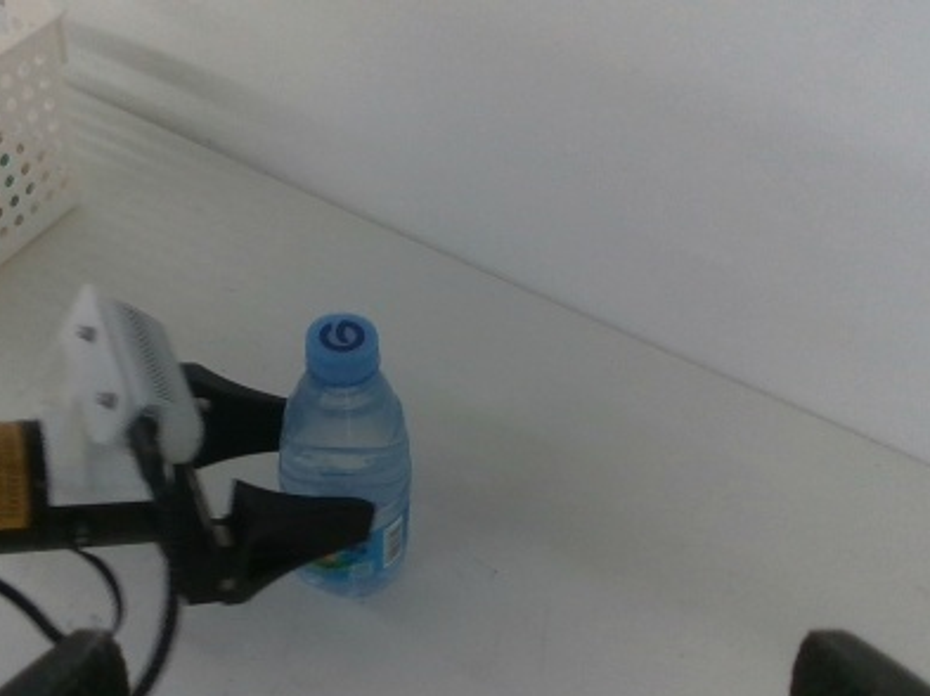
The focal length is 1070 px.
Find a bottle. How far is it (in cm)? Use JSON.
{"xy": [344, 446], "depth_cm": 46.8}
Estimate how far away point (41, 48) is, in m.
0.65
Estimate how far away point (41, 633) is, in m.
0.54
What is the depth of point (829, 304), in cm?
61.3
